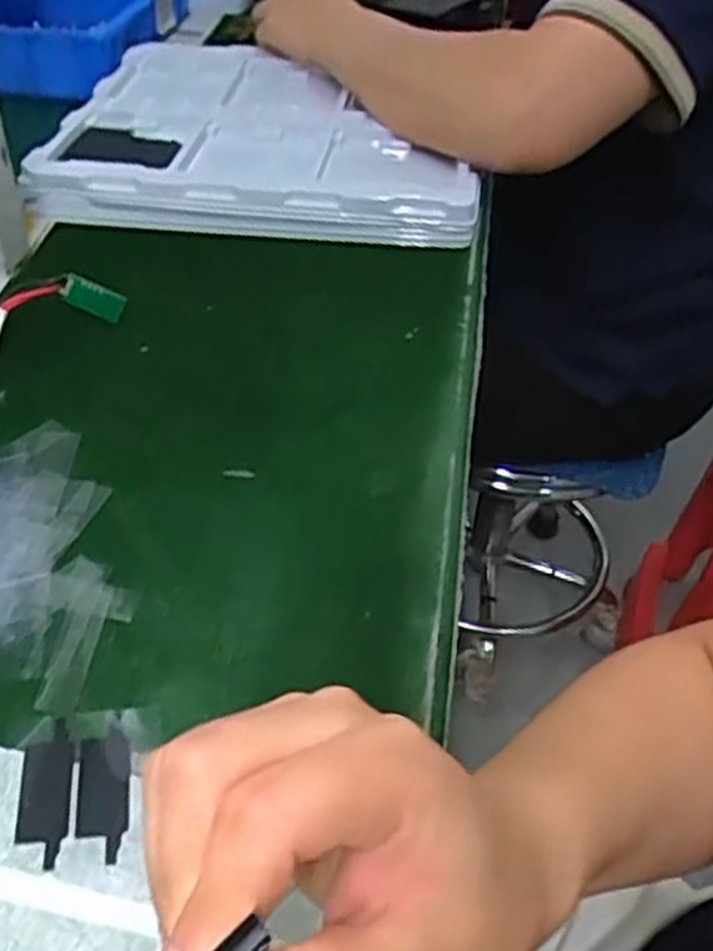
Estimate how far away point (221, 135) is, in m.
0.638
